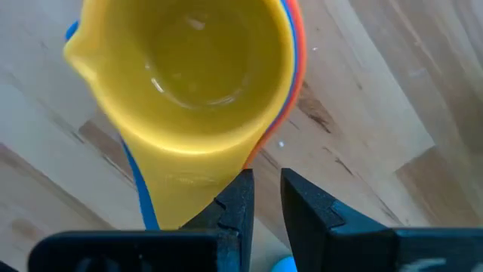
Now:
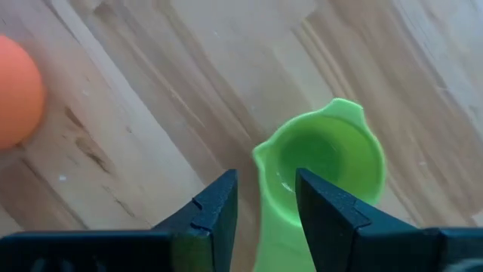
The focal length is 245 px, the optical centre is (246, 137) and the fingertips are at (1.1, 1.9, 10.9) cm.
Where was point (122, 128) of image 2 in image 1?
[352, 84]
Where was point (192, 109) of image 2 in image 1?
[434, 57]
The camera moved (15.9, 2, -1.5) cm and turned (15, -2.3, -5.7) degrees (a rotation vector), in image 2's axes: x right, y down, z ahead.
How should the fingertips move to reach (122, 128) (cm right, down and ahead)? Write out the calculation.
Match in image 1: (352, 84)
Lens distortion: small
Without the rotation = (352, 84) rotated by (-15, 2.3, 5.7) degrees = (364, 160)
Shift in x = 364 - 122 = 242 px
Pixels from centre = 364 - 246 = 118 px
Depth = (focal length * move right - pixels from centre * move ahead) / shift = (245 * 15.9 - 118 * (-1.5)) / 242 = (3895.5 - (-177)) / 242 = 4072.5 / 242 = 16.8 cm
Right of the camera = (x - centre x) * depth / focal length = (122 - 246) * 16.8 / 245 = -8.5 cm
Down from the camera = (y - centre y) * depth / focal length = (128 - 137) * 16.8 / 245 = -0.6 cm
From the fingertips = (right, down, depth) - fingertips = (-8.5, -0.6, 16.8) - (1.1, 1.9, 10.9) = (-9.6, -2.5, 5.9) cm
Would the fingertips close on that exact spot? no
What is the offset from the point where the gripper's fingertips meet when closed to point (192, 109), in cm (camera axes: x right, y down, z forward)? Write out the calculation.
Match in image 1: (434, 57)
Lens distortion: small
Without the rotation = (434, 57) rotated by (-15, 2.3, 5.7) degrees = (446, 141)
Shift in x = 446 - 192 = 254 px
Pixels from centre = 446 - 246 = 200 px
Depth = (focal length * move right - pixels from centre * move ahead) / shift = (245 * 15.9 - 200 * (-1.5)) / 254 = (3895.5 - (-300)) / 254 = 4195.5 / 254 = 16.5 cm
Right of the camera = (x - centre x) * depth / focal length = (192 - 246) * 16.5 / 245 = -3.6 cm
Down from the camera = (y - centre y) * depth / focal length = (109 - 137) * 16.5 / 245 = -1.9 cm
From the fingertips = (right, down, depth) - fingertips = (-3.6, -1.9, 16.5) - (1.1, 1.9, 10.9) = (-4.7, -3.8, 5.6) cm
Would the fingertips close on that exact spot? no
